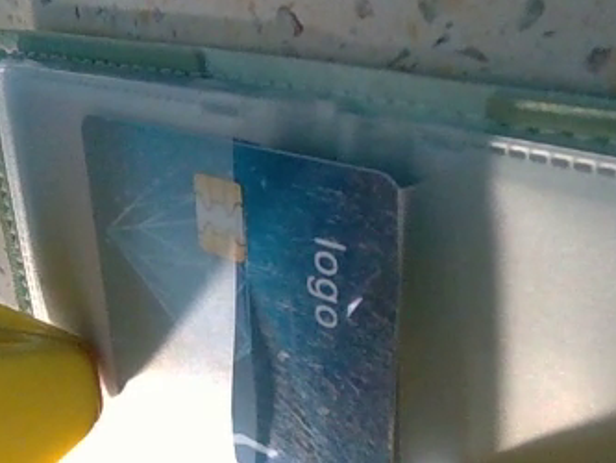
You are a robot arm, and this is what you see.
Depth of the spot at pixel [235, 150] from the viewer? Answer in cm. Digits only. 9.1
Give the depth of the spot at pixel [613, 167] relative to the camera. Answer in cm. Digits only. 6.9
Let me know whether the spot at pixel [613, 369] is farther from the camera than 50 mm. yep
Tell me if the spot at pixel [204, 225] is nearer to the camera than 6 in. yep
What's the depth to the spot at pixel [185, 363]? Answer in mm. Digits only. 112
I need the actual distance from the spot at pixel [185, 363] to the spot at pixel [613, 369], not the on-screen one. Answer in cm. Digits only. 6.3
